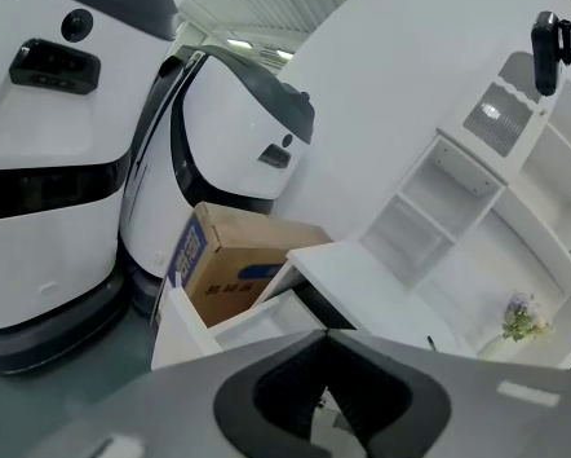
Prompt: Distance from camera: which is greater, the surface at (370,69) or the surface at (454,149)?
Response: It's the surface at (370,69).

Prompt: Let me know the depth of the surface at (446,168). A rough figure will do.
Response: I'd estimate 61 centimetres.

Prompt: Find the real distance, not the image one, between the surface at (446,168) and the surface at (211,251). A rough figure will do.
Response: About 88 centimetres.

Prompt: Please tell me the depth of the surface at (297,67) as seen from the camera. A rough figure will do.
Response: It's about 110 centimetres away.

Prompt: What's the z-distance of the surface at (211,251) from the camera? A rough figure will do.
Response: Looks like 40 centimetres.

